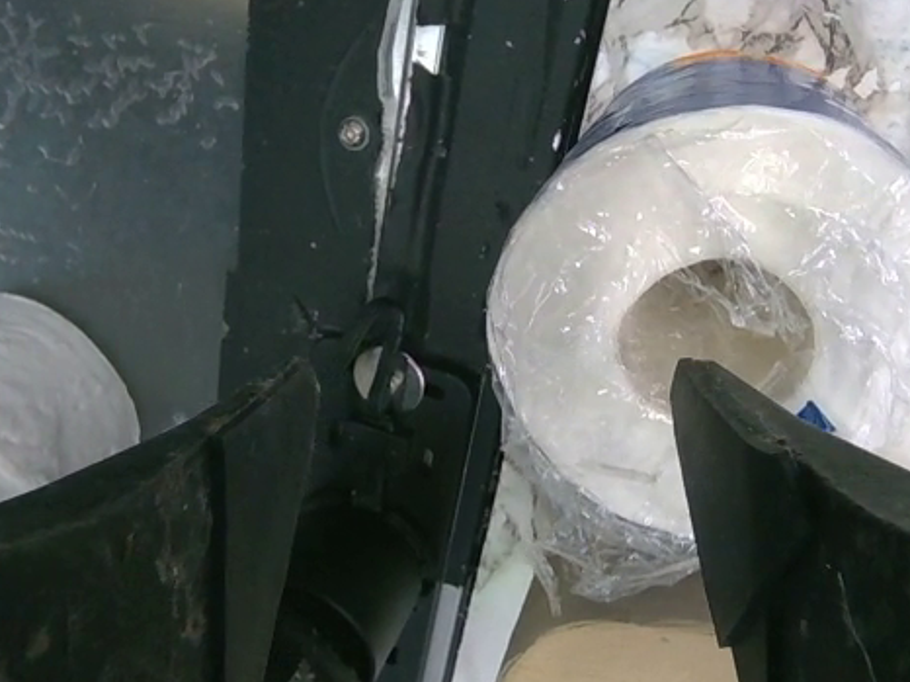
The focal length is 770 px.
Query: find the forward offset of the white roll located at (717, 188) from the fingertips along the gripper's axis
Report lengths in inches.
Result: Approximately 1.1 in.
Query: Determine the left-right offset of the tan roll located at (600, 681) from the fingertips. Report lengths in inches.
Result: Right: 1.0 in.
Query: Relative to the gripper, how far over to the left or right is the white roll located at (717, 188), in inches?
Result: Right: 1.7 in.
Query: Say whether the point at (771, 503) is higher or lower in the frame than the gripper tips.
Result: Lower.
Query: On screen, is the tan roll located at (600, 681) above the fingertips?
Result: No.
